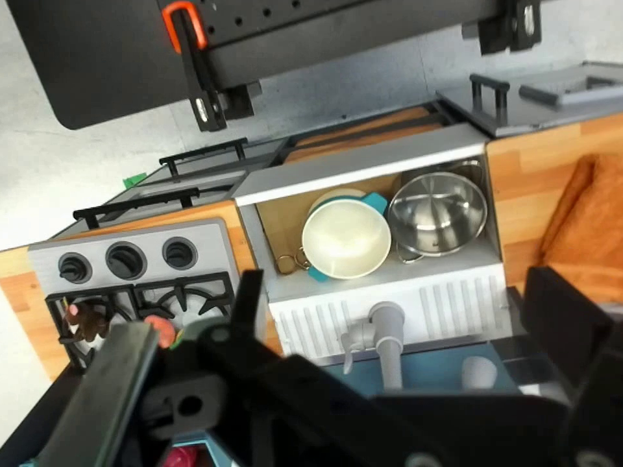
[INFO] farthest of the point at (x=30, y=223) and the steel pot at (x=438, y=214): the point at (x=30, y=223)
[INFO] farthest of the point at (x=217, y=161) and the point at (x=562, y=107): the point at (x=217, y=161)
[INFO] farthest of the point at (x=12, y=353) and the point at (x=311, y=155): the point at (x=12, y=353)
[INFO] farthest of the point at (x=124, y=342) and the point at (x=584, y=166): the point at (x=584, y=166)
